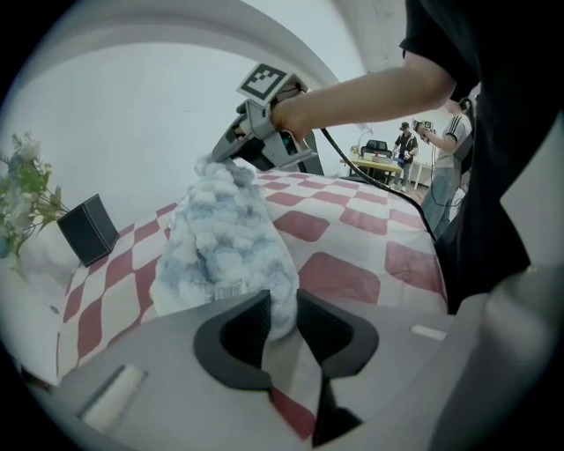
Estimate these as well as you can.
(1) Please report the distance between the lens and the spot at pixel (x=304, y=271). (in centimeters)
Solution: About 13.8 centimeters from the camera.
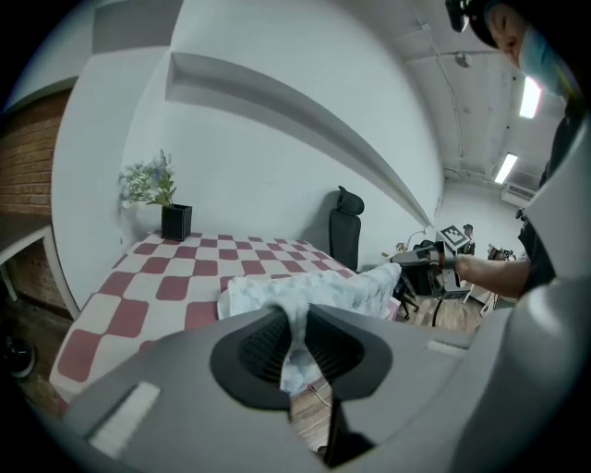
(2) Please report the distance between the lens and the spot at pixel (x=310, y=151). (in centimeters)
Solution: About 74.9 centimeters from the camera.
